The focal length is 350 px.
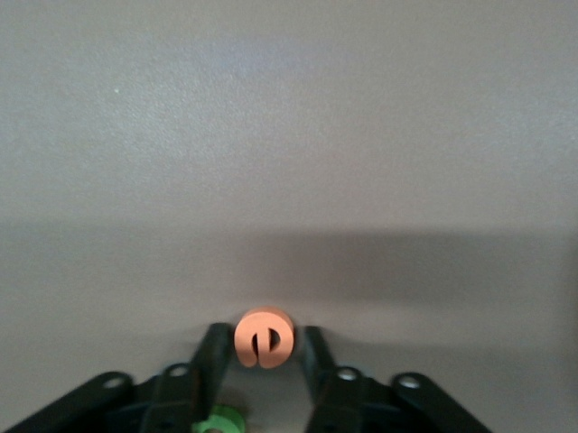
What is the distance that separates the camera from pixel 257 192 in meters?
0.15

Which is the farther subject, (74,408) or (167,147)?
(167,147)

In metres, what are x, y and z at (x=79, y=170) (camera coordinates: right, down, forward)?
(-0.094, -0.021, 0.153)

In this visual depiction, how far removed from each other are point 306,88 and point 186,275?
0.10m

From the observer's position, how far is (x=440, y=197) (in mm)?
148

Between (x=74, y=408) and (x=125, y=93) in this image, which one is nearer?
(x=74, y=408)

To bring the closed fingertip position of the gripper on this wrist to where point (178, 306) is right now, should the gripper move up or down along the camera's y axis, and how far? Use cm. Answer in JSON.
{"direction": "up", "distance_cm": 2.0}

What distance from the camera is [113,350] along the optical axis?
0.16 metres

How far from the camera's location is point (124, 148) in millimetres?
151

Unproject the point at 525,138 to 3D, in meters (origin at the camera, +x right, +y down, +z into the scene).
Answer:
(0.097, -0.033, 0.144)

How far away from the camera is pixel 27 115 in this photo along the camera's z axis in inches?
5.99

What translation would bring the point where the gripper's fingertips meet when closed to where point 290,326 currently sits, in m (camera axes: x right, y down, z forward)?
(0.010, -0.013, -0.014)

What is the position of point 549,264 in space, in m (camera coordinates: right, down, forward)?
(0.110, 0.020, 0.148)

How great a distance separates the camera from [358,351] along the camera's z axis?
0.505 ft

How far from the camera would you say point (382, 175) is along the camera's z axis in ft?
0.48

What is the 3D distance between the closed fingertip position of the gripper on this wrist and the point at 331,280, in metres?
0.04

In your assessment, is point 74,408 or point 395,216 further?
point 395,216

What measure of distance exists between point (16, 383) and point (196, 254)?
10.7 cm

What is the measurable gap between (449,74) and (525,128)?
0.04 meters

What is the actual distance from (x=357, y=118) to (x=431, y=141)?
0.106ft

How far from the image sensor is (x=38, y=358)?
6.33 inches

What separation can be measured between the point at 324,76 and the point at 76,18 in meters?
0.11

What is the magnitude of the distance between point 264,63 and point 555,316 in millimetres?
165

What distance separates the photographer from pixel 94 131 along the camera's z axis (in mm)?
151

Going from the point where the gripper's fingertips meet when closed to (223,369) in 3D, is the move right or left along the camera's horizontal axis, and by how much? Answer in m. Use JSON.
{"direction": "left", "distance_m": 0.019}
